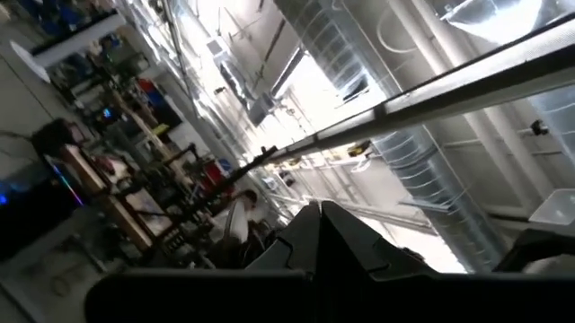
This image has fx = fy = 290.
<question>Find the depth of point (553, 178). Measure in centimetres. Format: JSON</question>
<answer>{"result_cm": 204.3}</answer>
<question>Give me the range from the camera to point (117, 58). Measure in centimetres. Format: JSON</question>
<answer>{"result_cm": 502.5}</answer>
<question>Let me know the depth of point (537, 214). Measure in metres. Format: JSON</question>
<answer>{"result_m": 1.811}</answer>
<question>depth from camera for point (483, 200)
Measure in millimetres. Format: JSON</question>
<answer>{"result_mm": 2713}</answer>
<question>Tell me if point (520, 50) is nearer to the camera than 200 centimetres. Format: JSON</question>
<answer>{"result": true}</answer>
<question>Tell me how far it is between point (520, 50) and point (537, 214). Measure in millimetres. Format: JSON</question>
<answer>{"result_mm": 1317}</answer>
